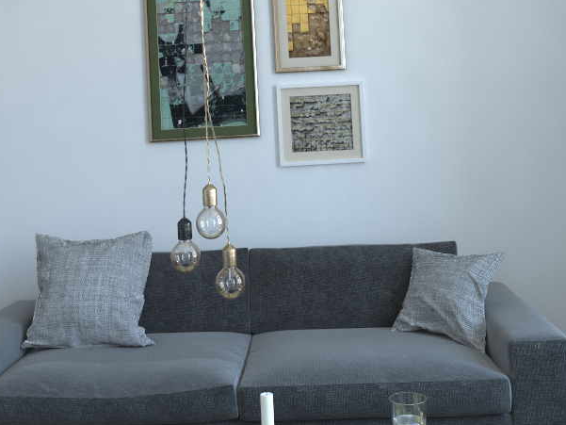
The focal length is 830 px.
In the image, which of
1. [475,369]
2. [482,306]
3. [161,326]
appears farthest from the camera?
[161,326]

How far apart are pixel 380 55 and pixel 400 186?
0.66 m

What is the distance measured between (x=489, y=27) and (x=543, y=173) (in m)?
0.77

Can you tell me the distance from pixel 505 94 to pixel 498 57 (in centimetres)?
19

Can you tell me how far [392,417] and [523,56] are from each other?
93.5 inches

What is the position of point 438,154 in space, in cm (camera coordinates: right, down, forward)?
(77, -29, 414)

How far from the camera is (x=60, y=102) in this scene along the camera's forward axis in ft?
13.6

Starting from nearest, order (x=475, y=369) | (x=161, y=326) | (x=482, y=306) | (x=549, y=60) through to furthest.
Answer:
(x=475, y=369), (x=482, y=306), (x=161, y=326), (x=549, y=60)

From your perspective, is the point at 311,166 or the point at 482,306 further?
the point at 311,166

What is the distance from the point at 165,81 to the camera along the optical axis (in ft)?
13.5

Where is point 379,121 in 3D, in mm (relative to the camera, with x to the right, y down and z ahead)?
(479, -454, 4128)

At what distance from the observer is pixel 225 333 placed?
3.78m

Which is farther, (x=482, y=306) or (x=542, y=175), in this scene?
(x=542, y=175)

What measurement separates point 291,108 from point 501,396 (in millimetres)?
1729

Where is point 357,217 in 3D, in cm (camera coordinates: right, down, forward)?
(37, 2, 418)

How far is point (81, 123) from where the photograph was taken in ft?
13.7

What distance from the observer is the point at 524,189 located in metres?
4.14

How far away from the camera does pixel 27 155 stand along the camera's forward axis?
13.8ft

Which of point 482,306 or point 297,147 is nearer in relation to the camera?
point 482,306

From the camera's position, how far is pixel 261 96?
413cm

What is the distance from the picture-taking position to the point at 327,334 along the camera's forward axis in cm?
365

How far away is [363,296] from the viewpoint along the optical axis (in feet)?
12.4

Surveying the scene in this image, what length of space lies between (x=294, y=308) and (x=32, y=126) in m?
1.62
